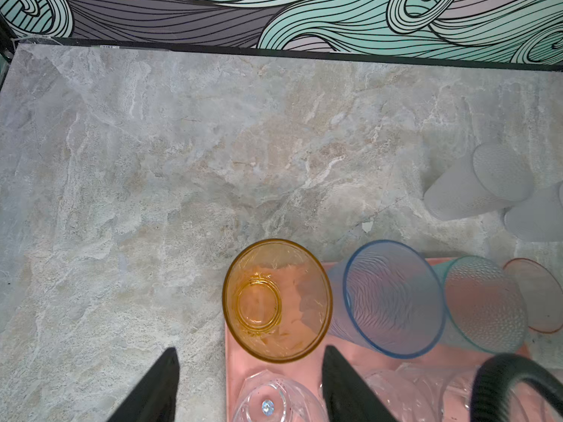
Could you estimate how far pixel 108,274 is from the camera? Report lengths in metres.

0.296

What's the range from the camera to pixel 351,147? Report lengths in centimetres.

43.7

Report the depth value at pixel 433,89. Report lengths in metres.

0.521

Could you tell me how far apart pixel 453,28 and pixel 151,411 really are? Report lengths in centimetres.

70.6

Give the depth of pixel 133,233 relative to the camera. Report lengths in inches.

12.5

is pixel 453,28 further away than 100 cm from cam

No

